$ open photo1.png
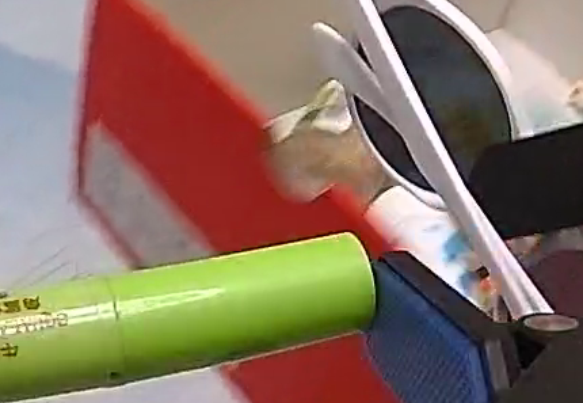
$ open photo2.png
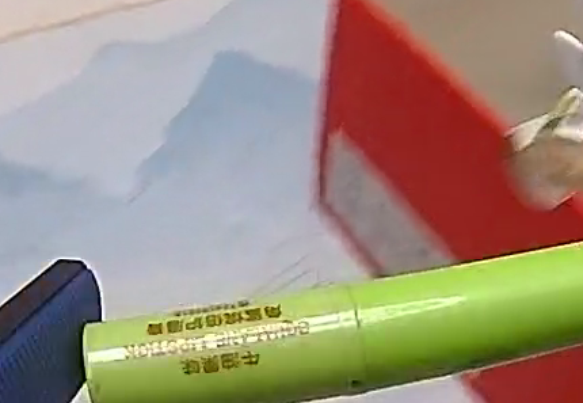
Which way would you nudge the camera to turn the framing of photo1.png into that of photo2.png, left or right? Left.
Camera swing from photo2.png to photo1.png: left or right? Right.
